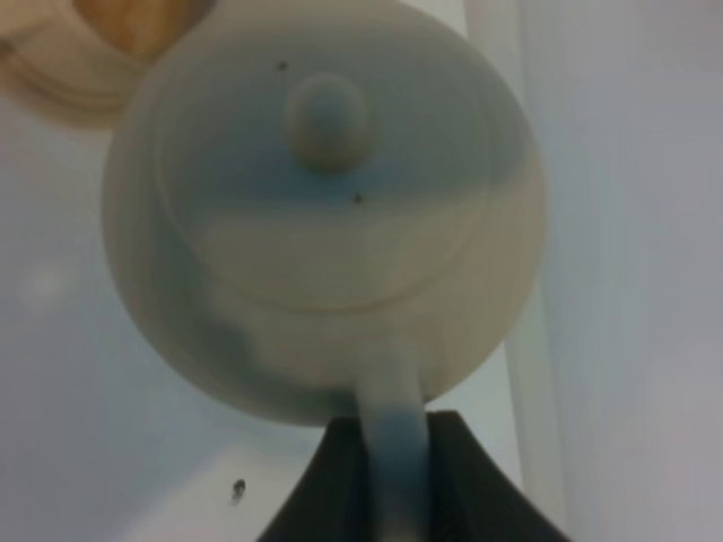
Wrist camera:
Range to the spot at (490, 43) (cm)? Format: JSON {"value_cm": 30.7}
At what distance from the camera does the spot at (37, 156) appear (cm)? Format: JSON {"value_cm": 18.8}
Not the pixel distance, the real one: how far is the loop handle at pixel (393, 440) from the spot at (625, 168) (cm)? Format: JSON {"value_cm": 26.6}
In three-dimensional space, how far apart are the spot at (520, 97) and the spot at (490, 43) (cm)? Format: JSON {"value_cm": 3.5}
